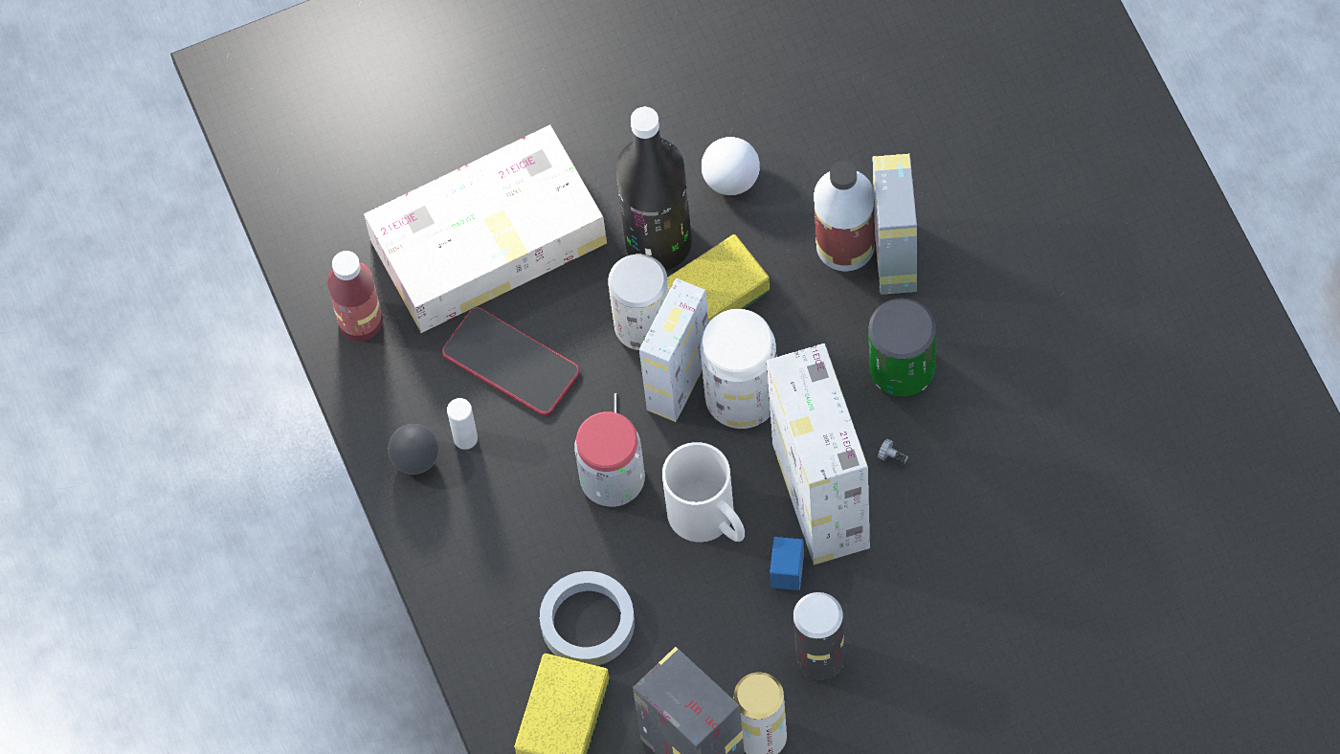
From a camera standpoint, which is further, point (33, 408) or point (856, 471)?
point (33, 408)

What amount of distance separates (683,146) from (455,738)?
970 millimetres

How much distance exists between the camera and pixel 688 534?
5.156 metres

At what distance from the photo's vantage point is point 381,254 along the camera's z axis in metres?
5.303

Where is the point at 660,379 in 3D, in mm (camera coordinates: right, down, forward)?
(-10, 3, 5139)

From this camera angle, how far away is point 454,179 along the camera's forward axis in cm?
529.6

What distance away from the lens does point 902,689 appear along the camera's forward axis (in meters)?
5.087

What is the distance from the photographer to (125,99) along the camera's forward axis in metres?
6.357

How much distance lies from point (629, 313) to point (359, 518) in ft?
3.298

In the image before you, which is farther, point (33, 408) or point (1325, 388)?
point (33, 408)

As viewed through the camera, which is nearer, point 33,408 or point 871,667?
point 871,667

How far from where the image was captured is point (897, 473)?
17.040 feet

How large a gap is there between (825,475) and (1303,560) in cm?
56.9

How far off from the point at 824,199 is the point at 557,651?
22.97 inches

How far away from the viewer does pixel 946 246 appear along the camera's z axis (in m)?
5.307

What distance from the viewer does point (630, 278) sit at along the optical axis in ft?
16.974

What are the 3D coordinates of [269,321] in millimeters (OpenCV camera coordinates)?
(-533, -73, 6208)
